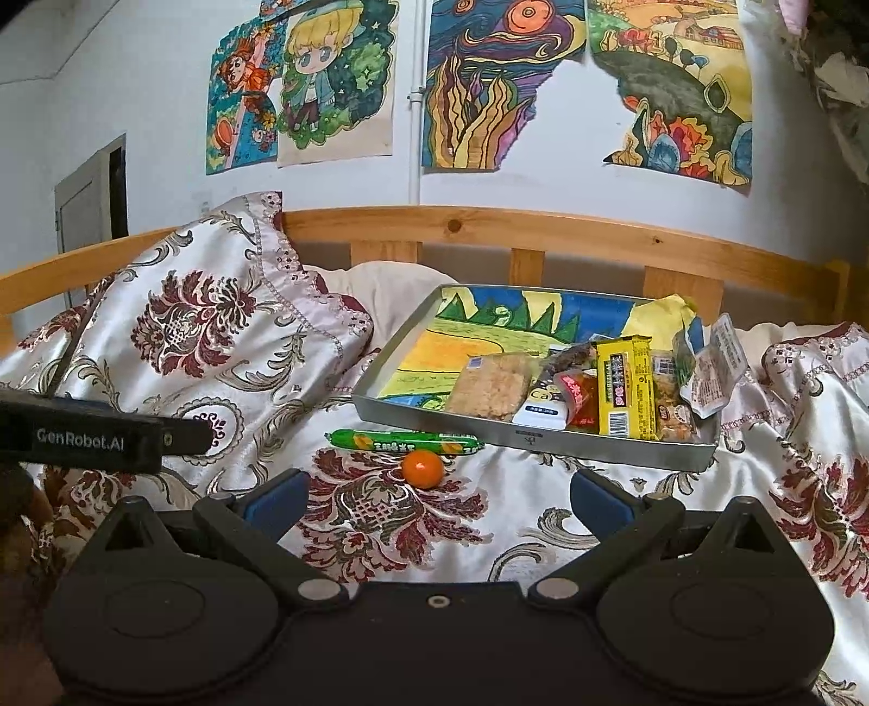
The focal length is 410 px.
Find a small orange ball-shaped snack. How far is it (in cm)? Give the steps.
Location: (422, 468)
Edges: (401, 471), (443, 468)
Size in pixels = sqrt((443 - 401)^2 + (471 - 468)^2) = 42 px
Physical size: about 3.4 cm
Distance = focal length * physical size / size in pixels = 410 * 3.4 / 42 = 33.2 cm
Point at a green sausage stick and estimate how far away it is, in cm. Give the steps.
Location: (404, 441)
Edges: (327, 438), (482, 447)
Size in pixels = sqrt((482 - 327)^2 + (447 - 438)^2) = 155 px
Physical size: about 14.5 cm
Distance = focal length * physical size / size in pixels = 410 * 14.5 / 155 = 38.4 cm
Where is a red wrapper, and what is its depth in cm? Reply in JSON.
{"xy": [578, 393], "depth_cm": 32.4}
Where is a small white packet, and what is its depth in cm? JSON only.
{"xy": [543, 409], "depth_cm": 34.2}
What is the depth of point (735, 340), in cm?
29.4
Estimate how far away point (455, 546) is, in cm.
25.8
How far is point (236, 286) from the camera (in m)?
0.491
